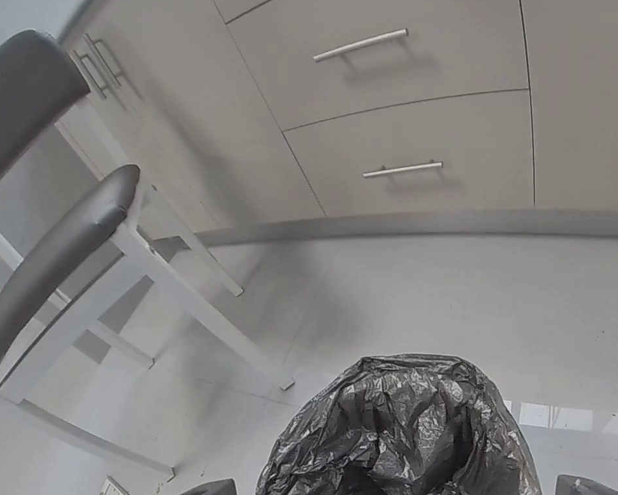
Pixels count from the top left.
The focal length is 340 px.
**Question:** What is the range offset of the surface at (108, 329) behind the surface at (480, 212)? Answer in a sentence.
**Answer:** Measured from the camera, the surface at (108, 329) sits behind the surface at (480, 212) by 18.5 cm.

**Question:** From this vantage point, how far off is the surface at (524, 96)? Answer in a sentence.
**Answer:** The range from the camera to the surface at (524, 96) is 41.6 cm.

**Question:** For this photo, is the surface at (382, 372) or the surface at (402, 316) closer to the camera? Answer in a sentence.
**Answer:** Between the surface at (382, 372) and the surface at (402, 316), the one closer to the camera is the surface at (382, 372).

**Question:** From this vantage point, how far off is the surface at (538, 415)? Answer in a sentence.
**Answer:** The surface at (538, 415) is at a depth of 37.2 cm.

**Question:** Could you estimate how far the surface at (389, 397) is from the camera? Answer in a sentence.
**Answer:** Along the camera's viewing axis, the surface at (389, 397) is 27.0 cm out.

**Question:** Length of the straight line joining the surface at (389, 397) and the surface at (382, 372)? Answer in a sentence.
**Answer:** The 3D distance between the surface at (389, 397) and the surface at (382, 372) comes to 3.1 cm.

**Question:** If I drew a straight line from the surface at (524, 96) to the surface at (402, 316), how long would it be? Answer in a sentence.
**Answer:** The distance of the surface at (524, 96) from the surface at (402, 316) is about 44.2 cm.

